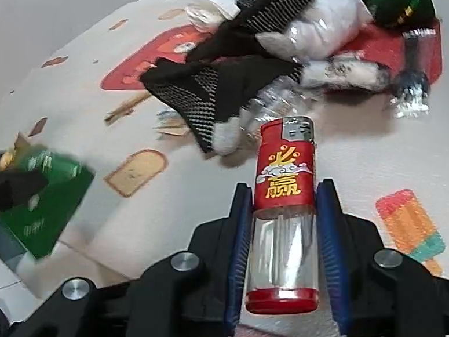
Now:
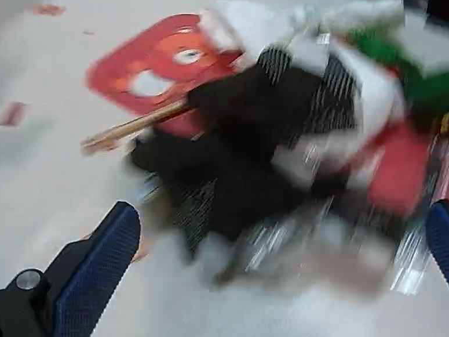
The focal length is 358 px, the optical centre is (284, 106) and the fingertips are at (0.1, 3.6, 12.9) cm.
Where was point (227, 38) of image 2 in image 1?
[211, 15]
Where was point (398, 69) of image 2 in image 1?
out of view
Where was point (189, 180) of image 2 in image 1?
[193, 86]
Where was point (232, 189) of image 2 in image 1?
[228, 77]
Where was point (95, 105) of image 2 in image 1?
[111, 97]
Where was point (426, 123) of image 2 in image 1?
[394, 23]
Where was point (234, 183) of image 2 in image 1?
[229, 73]
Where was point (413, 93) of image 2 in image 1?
[374, 2]
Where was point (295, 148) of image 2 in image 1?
[273, 33]
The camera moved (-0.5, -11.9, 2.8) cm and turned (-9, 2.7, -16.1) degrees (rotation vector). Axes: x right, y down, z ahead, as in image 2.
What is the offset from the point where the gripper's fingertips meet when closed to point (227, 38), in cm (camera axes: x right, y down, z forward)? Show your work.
In image 1: (211, 15)
Lens distortion: small
Corrected for the turn = (211, 15) rotated by (9, -2.7, 16.1) degrees = (227, -69)
Disparity in y = -69 - 38 = -107 px
Pixels from centre = -69 - 106 = -175 px
Depth = (focal length * move down - pixels from centre * move ahead) / disparity = (358 * (-11.9) - (-175) * 2.8) / (-107) = (-4260.2 - (-490)) / (-107) = -3770.2 / (-107) = 35.2 cm
Right of the camera = (x - centre x) * depth / focal length = (227 - 284) * 35.2 / 358 = -5.6 cm
Down from the camera = (y - centre y) * depth / focal length = (38 - 106) * 35.2 / 358 = -6.7 cm
From the fingertips = (right, down, depth) - fingertips = (-5.6, -6.7, 35.2) - (0.1, 3.6, 12.9) = (-5.7, -10.3, 22.3) cm
Between the fingers? no
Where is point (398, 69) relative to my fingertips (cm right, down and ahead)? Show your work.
In image 1: out of view, so can't triangulate
Depth ~ 32.6 cm
Right of the camera ~ 10.9 cm
Down from the camera ~ -3.5 cm
From the fingertips = (right, down, depth) - fingertips = (10.9, -3.5, 32.6) - (0.1, 3.6, 12.9) = (10.8, -7.1, 19.7) cm
Between the fingers? no
